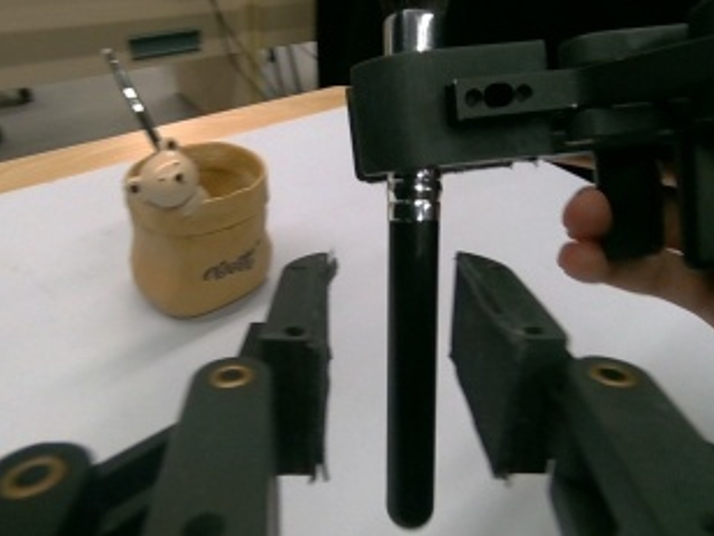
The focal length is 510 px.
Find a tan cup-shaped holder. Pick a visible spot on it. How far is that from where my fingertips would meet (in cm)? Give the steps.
Where the fingertips would meet: pixel (384, 299), depth: about 11.4 cm
Tan cup-shaped holder: pixel (202, 249), depth: about 27.0 cm
Forward = object depth - fingertip depth = 27.0 - 11.4 = 15.6 cm
Right of the fingertips: about -8.4 cm
Down from the fingertips: about -1.6 cm
Total distance = sqrt(forward^2 + right^2 + down^2) = sqrt(15.6^2 + (-8.4)^2 + (-1.6)^2) = 17.8 cm
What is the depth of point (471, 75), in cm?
10.1
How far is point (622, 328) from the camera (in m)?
0.318
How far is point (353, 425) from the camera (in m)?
0.251
